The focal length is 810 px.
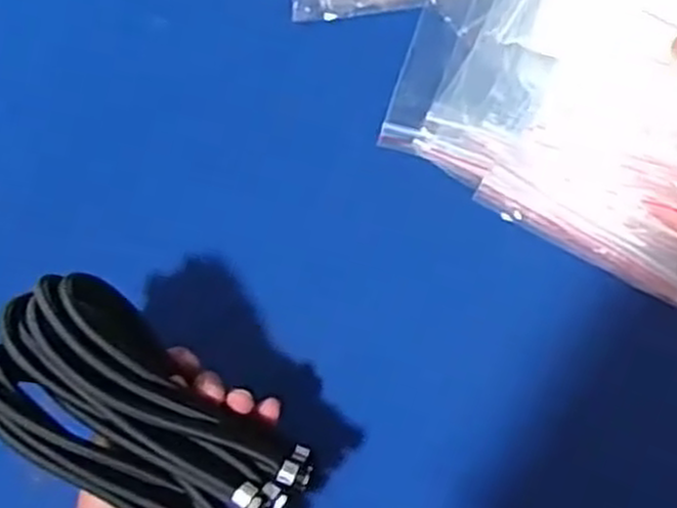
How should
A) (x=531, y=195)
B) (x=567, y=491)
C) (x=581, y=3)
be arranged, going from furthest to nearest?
(x=581, y=3) → (x=531, y=195) → (x=567, y=491)

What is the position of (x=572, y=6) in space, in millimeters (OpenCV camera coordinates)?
(179, -189, 615)

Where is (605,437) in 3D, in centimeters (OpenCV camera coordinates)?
(17.0, 11.7, 50.1)

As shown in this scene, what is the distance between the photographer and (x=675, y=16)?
0.609 m

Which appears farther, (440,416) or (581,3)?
(581,3)

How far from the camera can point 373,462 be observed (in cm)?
51.8

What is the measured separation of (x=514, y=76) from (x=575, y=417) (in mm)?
262

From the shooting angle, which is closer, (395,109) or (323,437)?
(323,437)

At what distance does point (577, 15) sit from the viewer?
0.613m

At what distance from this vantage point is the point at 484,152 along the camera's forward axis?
0.580 meters

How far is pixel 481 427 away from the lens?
516 mm

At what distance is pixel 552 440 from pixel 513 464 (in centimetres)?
2.9

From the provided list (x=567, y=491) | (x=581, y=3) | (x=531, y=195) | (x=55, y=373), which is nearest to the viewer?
(x=55, y=373)

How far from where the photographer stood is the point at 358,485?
512 millimetres

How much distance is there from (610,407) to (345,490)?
17.7cm

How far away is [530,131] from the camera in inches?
22.89

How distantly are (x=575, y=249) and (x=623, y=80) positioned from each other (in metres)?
0.143

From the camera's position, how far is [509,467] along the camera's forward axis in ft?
1.647

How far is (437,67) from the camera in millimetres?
623

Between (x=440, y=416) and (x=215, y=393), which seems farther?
(x=440, y=416)

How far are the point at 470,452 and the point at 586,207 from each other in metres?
0.184

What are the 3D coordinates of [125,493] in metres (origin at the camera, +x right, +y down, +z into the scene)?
(-0.120, 0.136, 0.471)

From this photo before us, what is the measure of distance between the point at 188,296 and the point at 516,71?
293 mm
